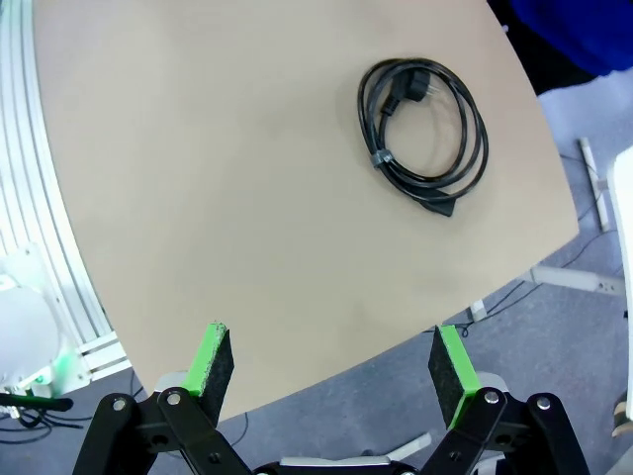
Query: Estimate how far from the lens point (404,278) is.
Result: 37.6 centimetres.
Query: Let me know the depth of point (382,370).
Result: 134.0 centimetres.
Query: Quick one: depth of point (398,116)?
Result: 37.1 centimetres.
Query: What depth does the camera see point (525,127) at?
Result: 40.1 centimetres.
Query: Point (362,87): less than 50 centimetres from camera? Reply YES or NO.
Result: YES.
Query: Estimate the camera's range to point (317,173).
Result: 35.8 centimetres.
